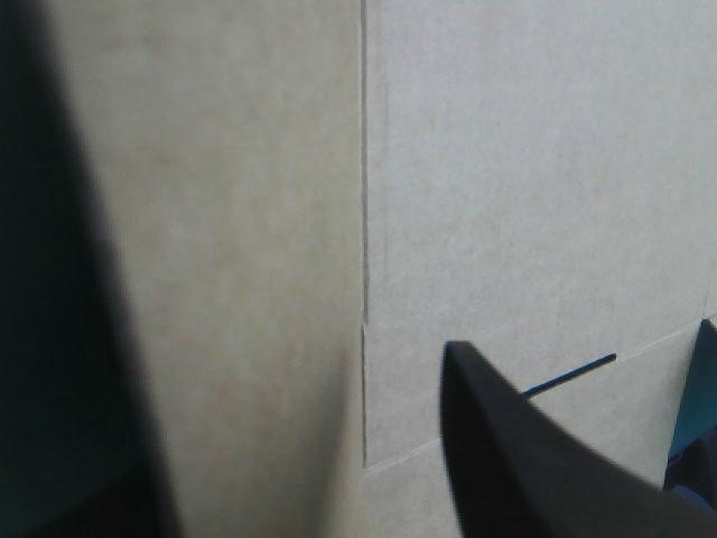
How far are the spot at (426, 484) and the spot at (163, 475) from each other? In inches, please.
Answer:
5.6 inches
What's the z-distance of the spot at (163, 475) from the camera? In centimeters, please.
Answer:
7.3 centimeters
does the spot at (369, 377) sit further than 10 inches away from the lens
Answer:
No
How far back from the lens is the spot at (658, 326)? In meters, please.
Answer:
0.249 meters
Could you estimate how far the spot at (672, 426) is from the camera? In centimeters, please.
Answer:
28.4 centimeters
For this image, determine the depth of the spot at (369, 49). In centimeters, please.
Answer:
13.9 centimeters
